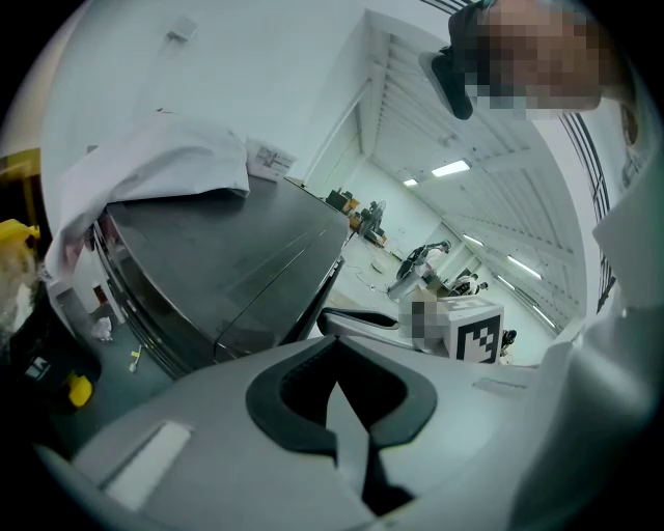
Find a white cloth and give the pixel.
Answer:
(156, 172)

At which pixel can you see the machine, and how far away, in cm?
(229,270), 11.6 cm

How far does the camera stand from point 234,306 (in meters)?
0.097

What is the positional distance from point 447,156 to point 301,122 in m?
2.715

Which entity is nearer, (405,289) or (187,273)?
(187,273)

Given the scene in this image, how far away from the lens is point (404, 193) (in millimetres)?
4839

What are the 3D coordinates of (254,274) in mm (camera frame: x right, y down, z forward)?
(-69, 11, 130)

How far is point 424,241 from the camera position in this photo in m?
4.989

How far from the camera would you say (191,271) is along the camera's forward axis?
92 millimetres

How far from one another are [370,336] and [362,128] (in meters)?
4.222

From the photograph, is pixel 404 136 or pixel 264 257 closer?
pixel 264 257

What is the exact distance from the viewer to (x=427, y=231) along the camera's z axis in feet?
16.143

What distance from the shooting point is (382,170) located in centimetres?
482.8

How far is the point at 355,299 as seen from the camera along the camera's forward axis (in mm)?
2346

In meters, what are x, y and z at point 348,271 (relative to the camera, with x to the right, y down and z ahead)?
(0.283, 0.174, 2.988)

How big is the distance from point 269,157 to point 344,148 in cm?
353.0

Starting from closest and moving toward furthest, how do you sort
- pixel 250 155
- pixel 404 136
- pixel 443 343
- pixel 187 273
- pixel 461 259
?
pixel 187 273 < pixel 443 343 < pixel 250 155 < pixel 404 136 < pixel 461 259

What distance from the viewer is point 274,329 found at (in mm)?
106
